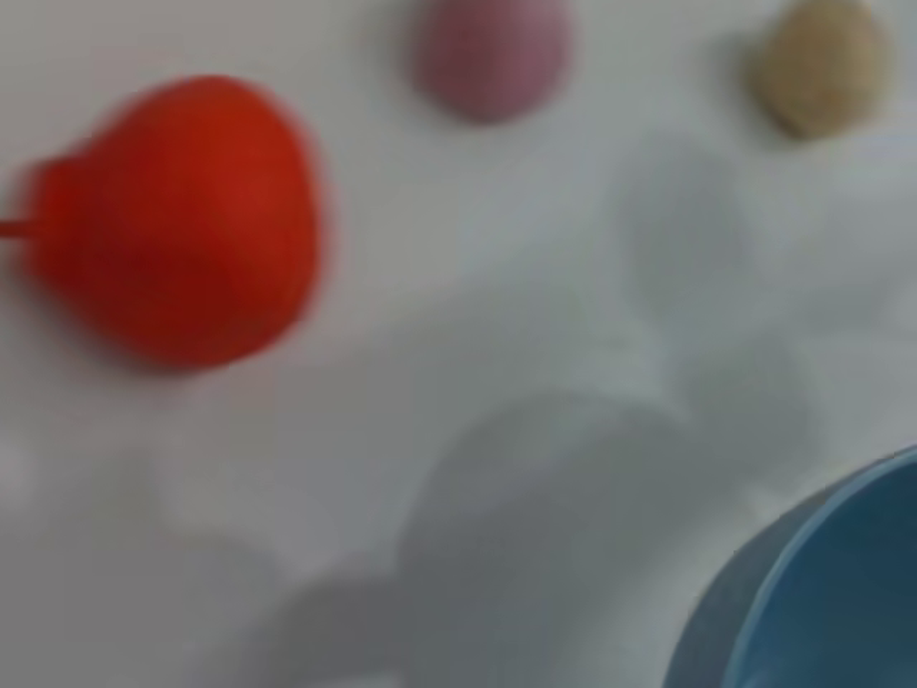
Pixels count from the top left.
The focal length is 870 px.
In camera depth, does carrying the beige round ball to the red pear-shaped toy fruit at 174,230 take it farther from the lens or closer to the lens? Closer.
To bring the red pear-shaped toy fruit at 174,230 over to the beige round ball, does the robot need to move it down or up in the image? Up.
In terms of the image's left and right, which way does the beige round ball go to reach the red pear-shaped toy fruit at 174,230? Left.
